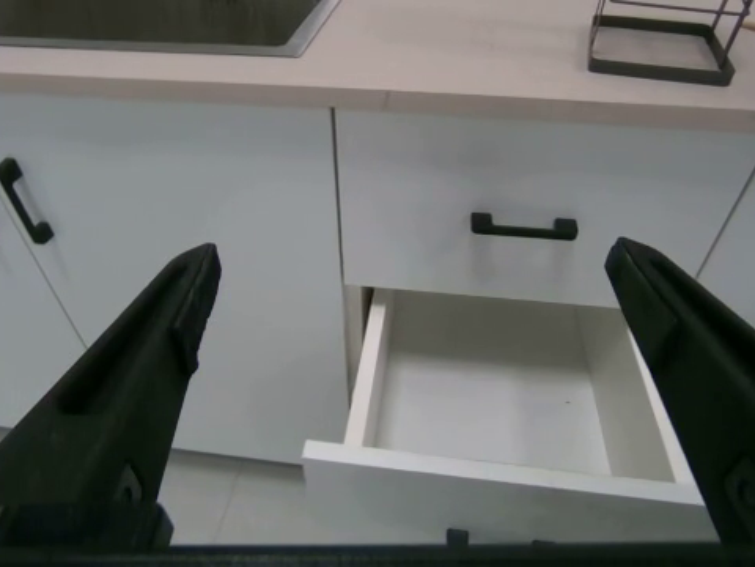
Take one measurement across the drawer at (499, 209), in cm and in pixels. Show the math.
Real size ≈ 37.1 cm
Endpoints: (340, 201), (722, 222)
Size in the image = √((722 - 340)² + (222 - 201)²) = 383 px
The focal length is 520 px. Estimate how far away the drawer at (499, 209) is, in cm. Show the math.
Depth = focal length · real size / size in the image = 520 · 37.1 / 383 = 50.4 cm
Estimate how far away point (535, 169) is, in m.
0.475
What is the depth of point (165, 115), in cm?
48.1
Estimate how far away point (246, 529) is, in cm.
90.0
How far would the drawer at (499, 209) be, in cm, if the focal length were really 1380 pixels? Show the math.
Depth = focal length · real size / size in the image = 1380 · 37.1 / 383 = 133.7 cm
